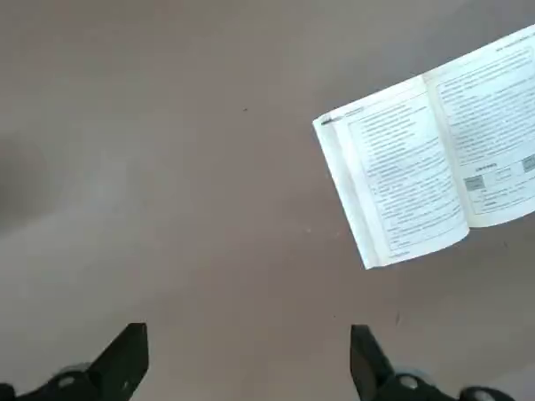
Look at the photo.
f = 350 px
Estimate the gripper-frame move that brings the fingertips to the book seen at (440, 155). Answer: right: 239 millimeters, up: 95 millimeters and forward: 337 millimeters
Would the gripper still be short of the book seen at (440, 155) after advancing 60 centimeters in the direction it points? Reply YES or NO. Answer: NO
